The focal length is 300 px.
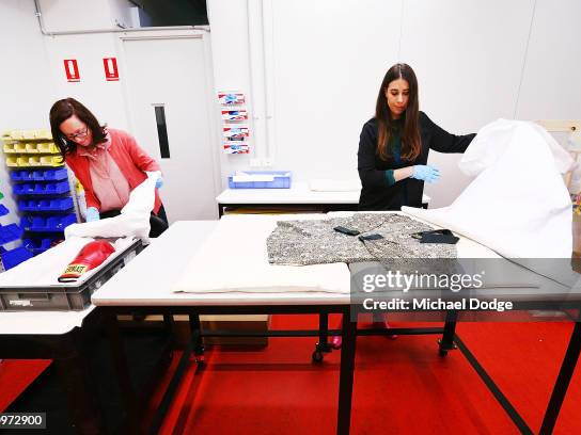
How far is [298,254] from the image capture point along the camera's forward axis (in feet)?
3.20

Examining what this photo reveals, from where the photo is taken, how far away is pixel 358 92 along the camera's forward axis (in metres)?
2.61

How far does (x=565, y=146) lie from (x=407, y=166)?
1.40 meters

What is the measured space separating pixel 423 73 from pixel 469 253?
210 centimetres

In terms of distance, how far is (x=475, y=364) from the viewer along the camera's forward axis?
148cm

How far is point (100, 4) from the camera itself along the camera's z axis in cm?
276

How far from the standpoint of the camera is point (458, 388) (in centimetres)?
152

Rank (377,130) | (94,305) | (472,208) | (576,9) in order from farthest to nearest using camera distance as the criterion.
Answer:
1. (576,9)
2. (377,130)
3. (472,208)
4. (94,305)

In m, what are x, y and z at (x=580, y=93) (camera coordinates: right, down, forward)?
(2.46, -1.05, 2.56)

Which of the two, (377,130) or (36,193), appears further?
(36,193)

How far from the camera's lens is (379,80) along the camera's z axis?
2565 millimetres

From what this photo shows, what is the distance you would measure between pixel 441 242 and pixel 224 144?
86.0 inches

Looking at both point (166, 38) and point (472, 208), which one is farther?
point (166, 38)

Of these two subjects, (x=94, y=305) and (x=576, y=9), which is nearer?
(x=94, y=305)

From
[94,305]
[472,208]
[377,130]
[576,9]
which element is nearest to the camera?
[94,305]

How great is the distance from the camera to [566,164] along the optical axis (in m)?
1.09

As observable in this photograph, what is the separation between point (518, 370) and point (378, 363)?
2.42 ft

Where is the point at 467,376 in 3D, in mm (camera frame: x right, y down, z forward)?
(935, 844, 1597)

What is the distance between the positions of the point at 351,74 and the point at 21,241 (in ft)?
11.0

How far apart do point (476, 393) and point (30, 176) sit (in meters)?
3.56

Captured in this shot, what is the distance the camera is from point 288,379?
1.59m

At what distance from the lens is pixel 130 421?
3.43ft

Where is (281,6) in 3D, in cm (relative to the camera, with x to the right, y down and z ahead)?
(-7, -169, 243)
